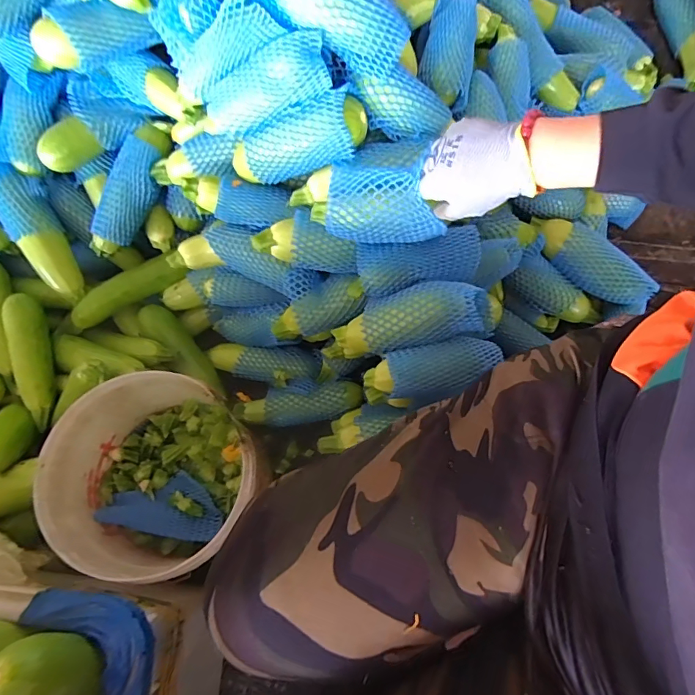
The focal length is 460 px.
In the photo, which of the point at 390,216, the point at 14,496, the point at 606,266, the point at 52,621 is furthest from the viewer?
the point at 606,266

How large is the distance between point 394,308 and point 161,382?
334 mm

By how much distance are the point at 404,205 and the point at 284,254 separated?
19.4cm

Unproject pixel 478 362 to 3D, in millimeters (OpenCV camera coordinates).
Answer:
(181, 21, 615)

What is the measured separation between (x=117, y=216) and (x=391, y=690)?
76.2cm

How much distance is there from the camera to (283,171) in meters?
0.672

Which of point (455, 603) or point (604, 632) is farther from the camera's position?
point (455, 603)

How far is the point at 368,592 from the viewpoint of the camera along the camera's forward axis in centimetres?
32.4

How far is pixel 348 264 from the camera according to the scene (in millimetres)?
659

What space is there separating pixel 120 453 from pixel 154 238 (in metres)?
0.366

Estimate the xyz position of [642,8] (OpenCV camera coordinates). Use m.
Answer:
(0.674, -0.767, 1.053)

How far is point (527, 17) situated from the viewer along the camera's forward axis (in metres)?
0.763

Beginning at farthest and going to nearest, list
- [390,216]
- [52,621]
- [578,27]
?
1. [578,27]
2. [390,216]
3. [52,621]

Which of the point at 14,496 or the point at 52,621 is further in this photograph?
the point at 14,496

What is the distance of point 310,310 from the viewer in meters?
0.699

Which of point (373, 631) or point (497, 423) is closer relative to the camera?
point (373, 631)

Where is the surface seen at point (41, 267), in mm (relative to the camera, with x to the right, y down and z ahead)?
(-487, -125, 794)

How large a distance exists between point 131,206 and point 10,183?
7.05 inches

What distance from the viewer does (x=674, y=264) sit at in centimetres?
83.8

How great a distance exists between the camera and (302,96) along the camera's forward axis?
23.61 inches

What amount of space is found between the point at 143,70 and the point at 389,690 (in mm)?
856

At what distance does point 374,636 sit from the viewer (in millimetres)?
327

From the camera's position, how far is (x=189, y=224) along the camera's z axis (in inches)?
33.47
